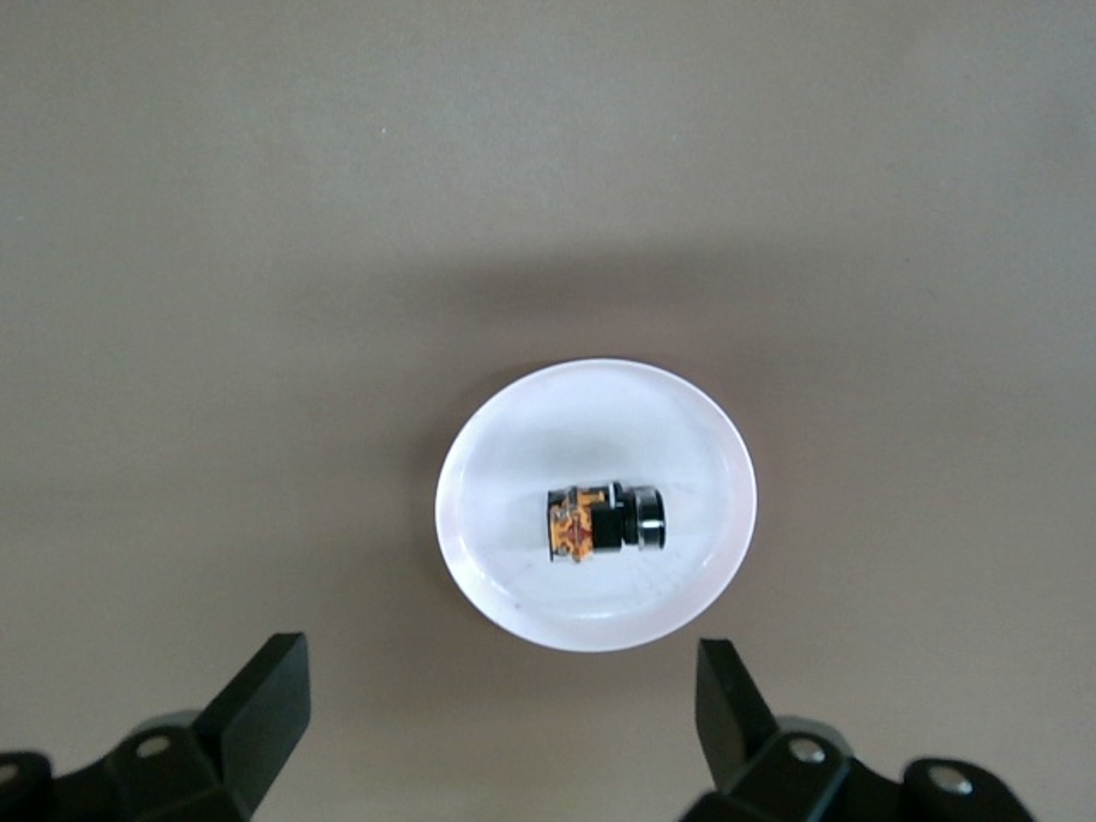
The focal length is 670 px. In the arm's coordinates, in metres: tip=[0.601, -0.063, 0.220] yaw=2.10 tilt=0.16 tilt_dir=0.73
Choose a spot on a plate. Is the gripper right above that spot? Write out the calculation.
Plate: at (514, 446)
Where the gripper would land: (516, 413)
Gap right in the image ≈ -0.001 m
Gap up in the image ≈ -0.020 m
Image right, in the arm's axes = (cos(yaw), sin(yaw)) = (cos(2.10), sin(2.10)) = (-0.505, 0.863)
Image up, in the arm's axes = (-sin(yaw), cos(yaw)) = (-0.863, -0.505)
Move = gap right × image right + gap up × image up = -0.001 × (-0.505, 0.863) + (-0.020) × (-0.863, -0.505) = (0.018, 0.009) m
Target = tip + move = (0.601, -0.063) + (0.018, 0.009) = (0.619, -0.054) m
Length of the move = √(0.018² + 0.009²) = 0.02012 m
Lined up (within 0.02 m)? 0.02012 ≥ 0.02, so no
